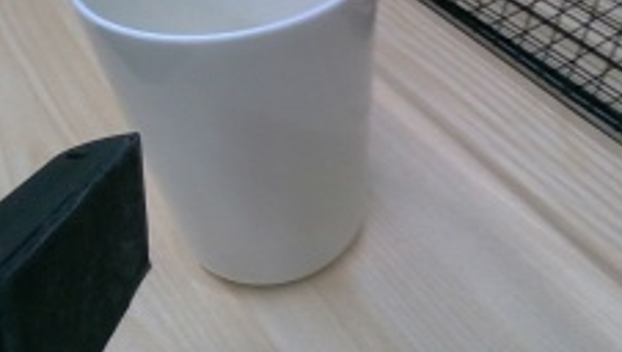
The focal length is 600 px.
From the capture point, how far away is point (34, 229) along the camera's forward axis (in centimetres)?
6.7

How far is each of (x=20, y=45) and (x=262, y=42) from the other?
0.215 metres

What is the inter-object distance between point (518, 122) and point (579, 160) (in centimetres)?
2.8

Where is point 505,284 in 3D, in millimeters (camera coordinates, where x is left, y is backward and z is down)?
(-62, -192, 34)

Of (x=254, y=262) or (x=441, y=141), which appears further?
(x=441, y=141)

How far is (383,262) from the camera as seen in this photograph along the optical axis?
0.654 feet

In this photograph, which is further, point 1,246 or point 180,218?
point 180,218

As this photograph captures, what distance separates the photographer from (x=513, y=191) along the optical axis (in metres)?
0.214

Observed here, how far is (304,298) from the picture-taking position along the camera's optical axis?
7.60 inches

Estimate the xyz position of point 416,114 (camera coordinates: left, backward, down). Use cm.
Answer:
(-4.3, -24.1, -2.5)

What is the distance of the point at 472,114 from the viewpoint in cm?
24.0

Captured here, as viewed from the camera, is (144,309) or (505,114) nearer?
(144,309)

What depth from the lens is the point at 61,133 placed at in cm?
24.6

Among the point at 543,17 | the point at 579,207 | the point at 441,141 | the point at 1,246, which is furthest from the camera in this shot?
the point at 543,17

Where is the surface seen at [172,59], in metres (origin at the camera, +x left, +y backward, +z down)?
(0.028, -0.119, -0.023)

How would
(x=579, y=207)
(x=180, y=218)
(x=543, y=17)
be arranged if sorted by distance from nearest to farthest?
(x=180, y=218), (x=579, y=207), (x=543, y=17)

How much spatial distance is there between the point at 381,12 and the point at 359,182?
135mm

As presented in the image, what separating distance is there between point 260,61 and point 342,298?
0.317 ft

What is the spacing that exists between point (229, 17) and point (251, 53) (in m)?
0.072

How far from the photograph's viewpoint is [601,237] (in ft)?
0.657

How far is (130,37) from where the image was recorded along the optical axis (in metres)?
0.118

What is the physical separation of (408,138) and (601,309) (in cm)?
9.0

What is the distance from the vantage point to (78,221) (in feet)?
0.243
